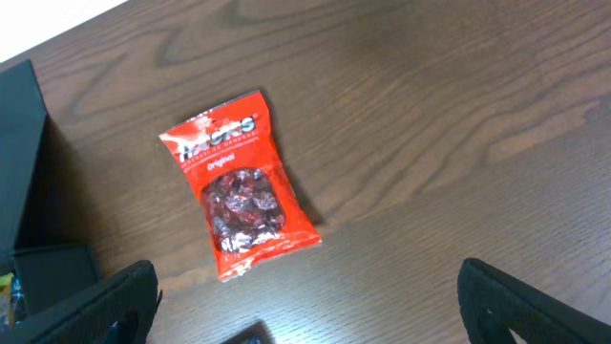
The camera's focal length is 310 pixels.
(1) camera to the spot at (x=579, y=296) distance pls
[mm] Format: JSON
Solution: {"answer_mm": 286}
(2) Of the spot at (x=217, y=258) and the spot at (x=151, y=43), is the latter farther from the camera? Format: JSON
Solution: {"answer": true}
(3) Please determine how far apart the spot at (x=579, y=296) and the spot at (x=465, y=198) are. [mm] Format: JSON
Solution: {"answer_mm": 133}
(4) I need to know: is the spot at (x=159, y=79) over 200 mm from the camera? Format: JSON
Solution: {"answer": true}
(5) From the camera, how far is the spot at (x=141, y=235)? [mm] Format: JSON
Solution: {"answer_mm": 342}
